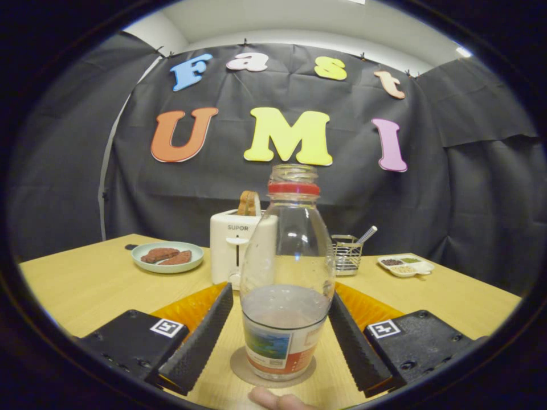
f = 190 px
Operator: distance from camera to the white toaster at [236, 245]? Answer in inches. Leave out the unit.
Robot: 12
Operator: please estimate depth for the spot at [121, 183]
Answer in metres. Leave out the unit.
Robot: 0.66
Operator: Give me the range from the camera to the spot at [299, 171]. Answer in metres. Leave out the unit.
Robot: 0.11
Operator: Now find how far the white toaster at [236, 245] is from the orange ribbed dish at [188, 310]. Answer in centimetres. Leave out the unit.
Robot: 21
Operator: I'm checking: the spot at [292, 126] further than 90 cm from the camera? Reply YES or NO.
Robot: NO
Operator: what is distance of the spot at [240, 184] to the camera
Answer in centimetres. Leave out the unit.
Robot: 66
